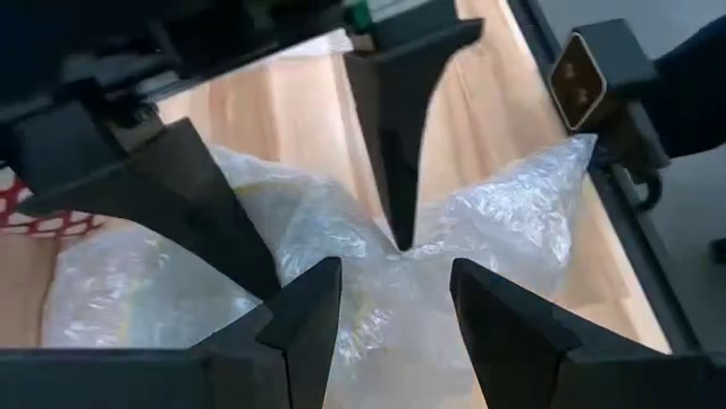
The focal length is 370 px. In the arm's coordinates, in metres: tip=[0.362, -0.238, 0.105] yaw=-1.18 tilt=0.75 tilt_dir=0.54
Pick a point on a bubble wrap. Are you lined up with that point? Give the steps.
Bubble wrap: pixel (503, 226)
Where the gripper would land if it went straight down: (410, 313)
Offset right in the picture ≈ 0.039 m
Offset up in the picture ≈ 0.023 m
Picture right, in the arm's axes = (cos(yaw), sin(yaw)) = (cos(-1.18), sin(-1.18)) = (0.381, -0.925)
Picture up, in the arm's axes = (-sin(yaw), cos(yaw)) = (0.925, 0.381)
Move = offset right × picture right + offset up × picture up = 0.039 × (0.381, -0.925) + 0.023 × (0.925, 0.381) = (0.036, -0.027) m
New position = tip + move = (0.362, -0.238) + (0.036, -0.027) = (0.398, -0.265) m
Length of the move = √(0.036² + (-0.027)²) = 0.045 m
Lined up (within 0.02 m)? 0.045 ≥ 0.02, so no
